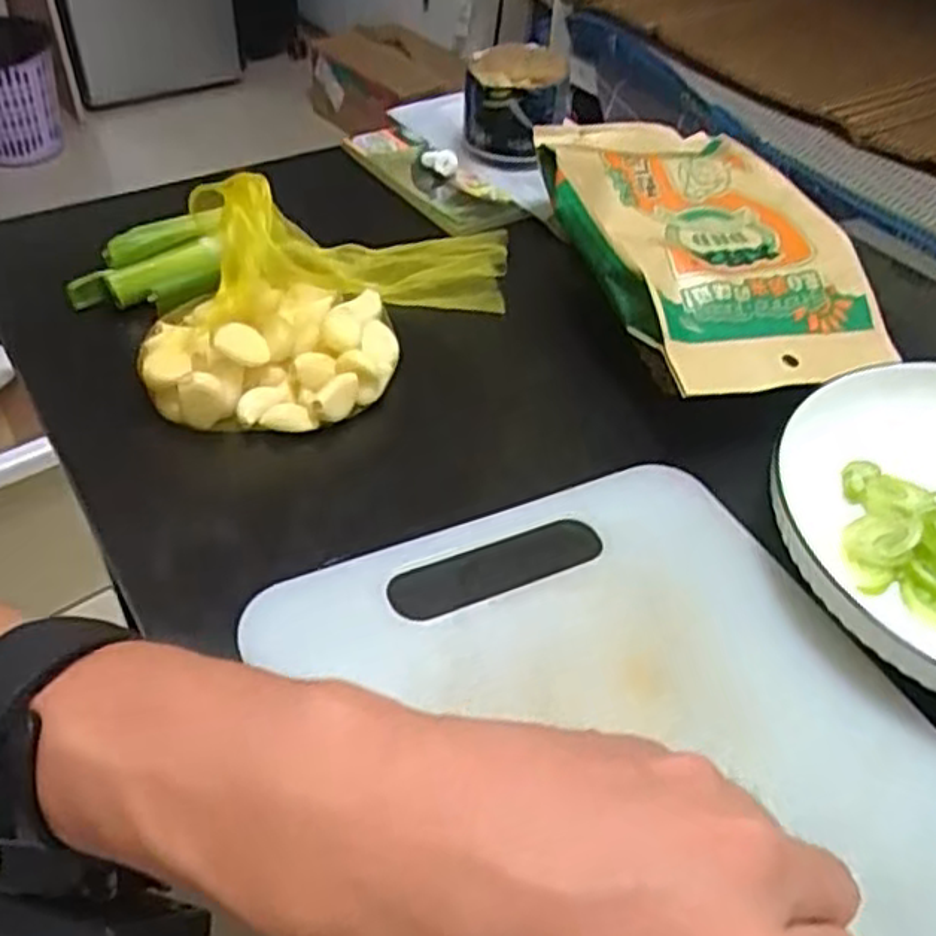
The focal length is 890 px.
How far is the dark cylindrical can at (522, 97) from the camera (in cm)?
58.4
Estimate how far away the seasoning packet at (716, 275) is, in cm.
45.6
